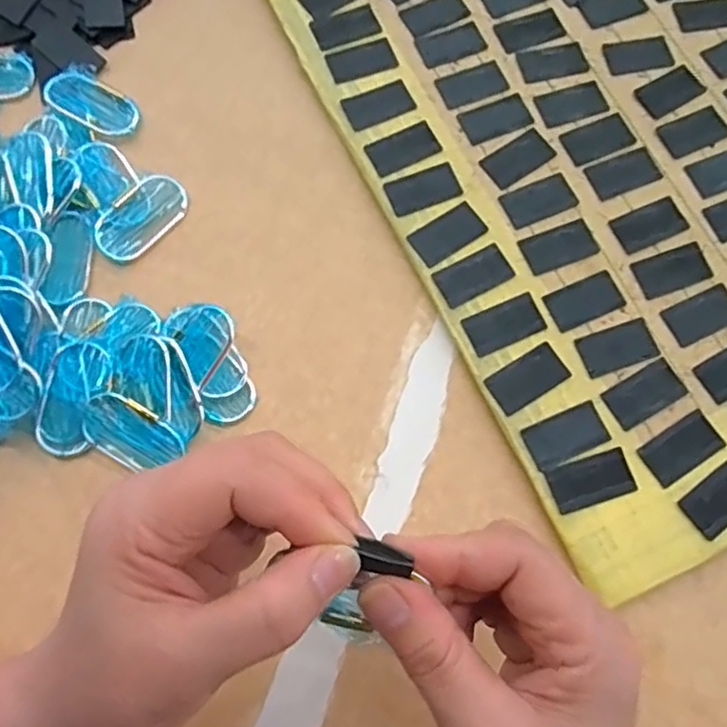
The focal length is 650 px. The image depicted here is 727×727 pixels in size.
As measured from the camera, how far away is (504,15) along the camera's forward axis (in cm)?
42.8

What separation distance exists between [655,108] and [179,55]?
0.306m

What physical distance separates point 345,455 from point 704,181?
270 mm

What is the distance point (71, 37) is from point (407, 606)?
408 millimetres

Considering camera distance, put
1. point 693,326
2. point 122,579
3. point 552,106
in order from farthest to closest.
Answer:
point 552,106
point 693,326
point 122,579

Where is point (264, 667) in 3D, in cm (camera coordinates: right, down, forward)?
(-4.7, 14.4, 30.6)

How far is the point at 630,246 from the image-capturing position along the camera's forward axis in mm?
374

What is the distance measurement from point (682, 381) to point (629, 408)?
3.7 cm

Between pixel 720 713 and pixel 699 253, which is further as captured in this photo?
pixel 699 253

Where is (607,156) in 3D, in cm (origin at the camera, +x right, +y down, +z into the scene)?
(14.8, -12.6, 39.3)

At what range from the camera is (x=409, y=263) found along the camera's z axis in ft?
1.227

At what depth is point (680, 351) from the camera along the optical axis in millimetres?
355

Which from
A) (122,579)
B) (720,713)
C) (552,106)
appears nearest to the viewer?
(122,579)

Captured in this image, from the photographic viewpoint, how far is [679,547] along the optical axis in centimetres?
32.2

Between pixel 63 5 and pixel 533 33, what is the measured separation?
307 mm

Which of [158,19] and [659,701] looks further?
[158,19]

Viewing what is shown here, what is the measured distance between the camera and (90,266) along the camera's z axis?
0.370 meters

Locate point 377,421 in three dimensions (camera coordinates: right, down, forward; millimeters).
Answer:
(8, 31, 348)

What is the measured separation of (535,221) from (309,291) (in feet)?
0.451

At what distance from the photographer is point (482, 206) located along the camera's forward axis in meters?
0.380

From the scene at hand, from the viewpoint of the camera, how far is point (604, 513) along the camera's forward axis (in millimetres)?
327

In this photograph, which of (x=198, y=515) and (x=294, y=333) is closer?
(x=198, y=515)

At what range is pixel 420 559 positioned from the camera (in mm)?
217
